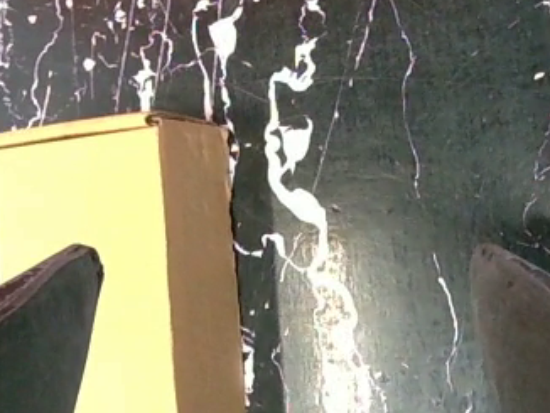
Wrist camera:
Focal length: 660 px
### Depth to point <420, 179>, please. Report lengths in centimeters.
roughly 26.3 cm

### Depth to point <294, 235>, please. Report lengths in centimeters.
roughly 28.8 cm

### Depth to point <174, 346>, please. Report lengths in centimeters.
roughly 25.5 cm

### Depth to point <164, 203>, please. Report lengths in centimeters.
roughly 25.5 cm

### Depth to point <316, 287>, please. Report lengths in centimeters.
roughly 28.4 cm

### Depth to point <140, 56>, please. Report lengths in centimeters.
roughly 32.3 cm

